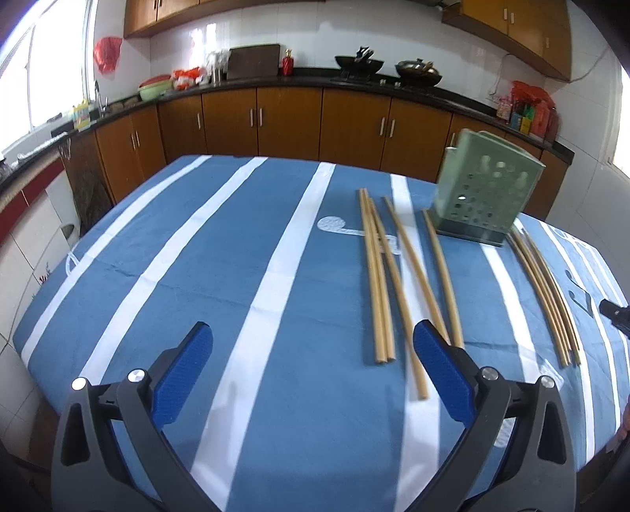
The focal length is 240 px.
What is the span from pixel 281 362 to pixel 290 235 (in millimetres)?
147

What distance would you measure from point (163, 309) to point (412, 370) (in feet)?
0.713

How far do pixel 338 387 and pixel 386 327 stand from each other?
0.063 m

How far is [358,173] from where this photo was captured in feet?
1.340

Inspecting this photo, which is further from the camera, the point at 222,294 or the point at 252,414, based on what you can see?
the point at 222,294

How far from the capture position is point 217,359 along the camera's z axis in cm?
16.0

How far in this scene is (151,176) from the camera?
1.358 meters

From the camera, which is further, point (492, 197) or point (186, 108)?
point (186, 108)

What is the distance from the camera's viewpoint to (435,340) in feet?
0.298

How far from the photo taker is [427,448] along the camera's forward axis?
11.3cm

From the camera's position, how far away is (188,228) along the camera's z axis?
27.3cm

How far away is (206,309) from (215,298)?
0.014m

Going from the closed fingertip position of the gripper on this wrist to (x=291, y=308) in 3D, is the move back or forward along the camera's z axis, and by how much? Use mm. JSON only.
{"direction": "forward", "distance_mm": 70}

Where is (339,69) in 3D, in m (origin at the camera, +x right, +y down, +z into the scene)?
(0.188, -1.390, 1.396)

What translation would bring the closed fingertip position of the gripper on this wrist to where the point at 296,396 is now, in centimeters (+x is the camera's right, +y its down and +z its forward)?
(-1.2, 6.0, 1.5)

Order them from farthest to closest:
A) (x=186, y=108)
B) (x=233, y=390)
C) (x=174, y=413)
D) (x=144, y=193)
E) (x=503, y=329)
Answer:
(x=186, y=108)
(x=144, y=193)
(x=503, y=329)
(x=233, y=390)
(x=174, y=413)

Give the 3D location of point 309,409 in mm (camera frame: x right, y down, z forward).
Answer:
(-3, 102, 139)

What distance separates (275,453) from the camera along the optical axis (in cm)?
11.4

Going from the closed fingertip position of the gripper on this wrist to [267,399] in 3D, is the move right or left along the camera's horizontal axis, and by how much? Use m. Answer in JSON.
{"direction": "left", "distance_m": 0.031}

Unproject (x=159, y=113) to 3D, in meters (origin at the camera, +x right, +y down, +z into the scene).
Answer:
(-1.090, -1.012, 1.222)

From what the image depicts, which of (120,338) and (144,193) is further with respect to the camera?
(144,193)

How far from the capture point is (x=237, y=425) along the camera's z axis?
12.5 centimetres

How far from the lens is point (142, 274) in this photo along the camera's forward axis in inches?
8.36

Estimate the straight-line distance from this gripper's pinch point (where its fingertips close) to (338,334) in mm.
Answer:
63

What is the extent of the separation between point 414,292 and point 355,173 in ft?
0.866

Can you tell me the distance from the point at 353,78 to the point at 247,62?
85.1cm

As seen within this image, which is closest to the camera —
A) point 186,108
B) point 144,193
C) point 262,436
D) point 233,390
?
point 262,436
